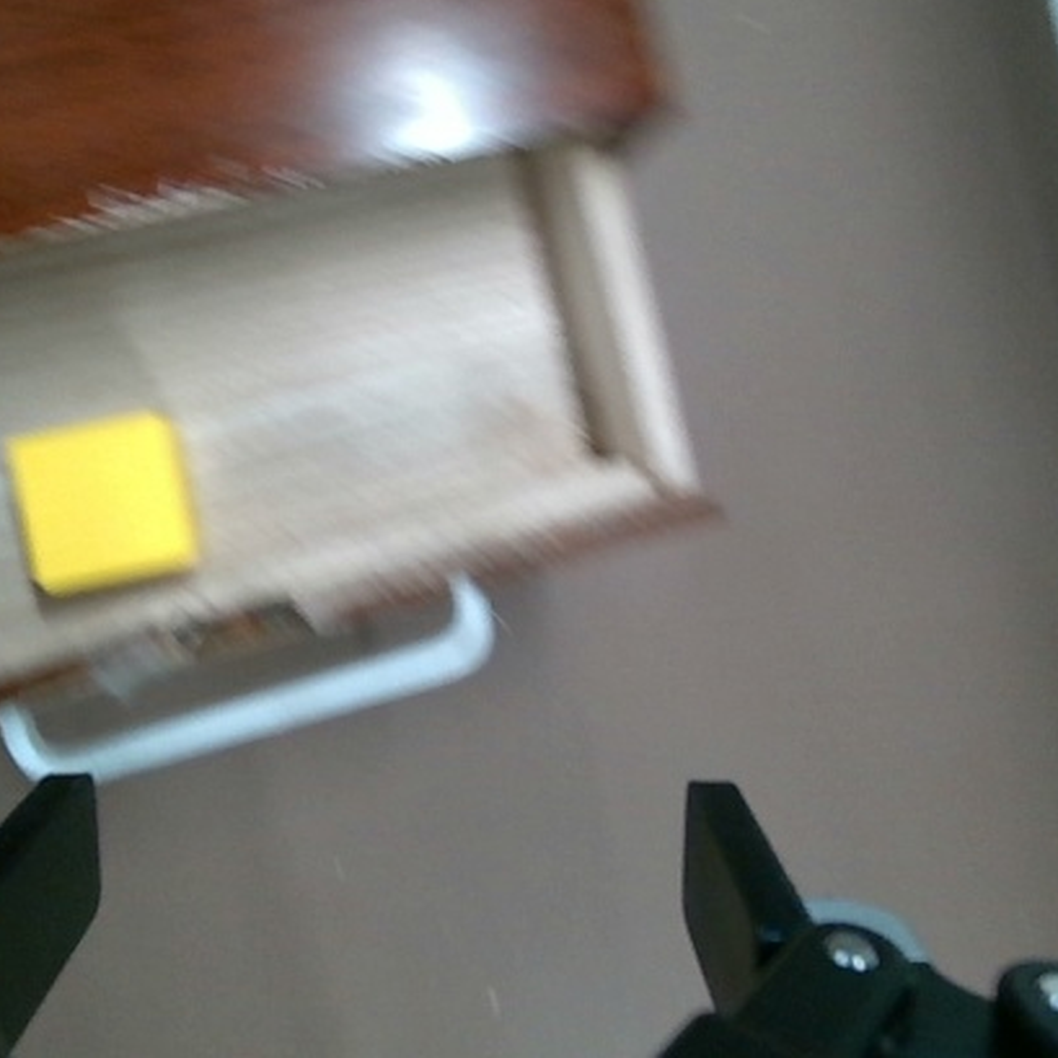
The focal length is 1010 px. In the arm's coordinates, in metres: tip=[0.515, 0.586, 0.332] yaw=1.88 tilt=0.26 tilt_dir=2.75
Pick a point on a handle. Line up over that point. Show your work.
Handle: at (280, 699)
Where the gripper would land: (325, 618)
Error right in the picture ≈ -0.022 m
Error up in the picture ≈ -0.015 m
Picture right, in the arm's axes = (cos(yaw), sin(yaw)) = (cos(1.88), sin(1.88)) = (-0.304, 0.953)
Picture up, in the arm's axes = (-sin(yaw), cos(yaw)) = (-0.953, -0.304)
Move = error right × picture right + error up × picture up = -0.022 × (-0.304, 0.953) + (-0.015) × (-0.953, -0.304) = (0.021, -0.016) m
New position = tip + move = (0.515, 0.586) + (0.021, -0.016) = (0.536, 0.570) m
Distance to move = √(0.021² + (-0.016)²) = 0.026 m
Lined up before moving (within 0.02 m)? 0.026 ≥ 0.02, so no
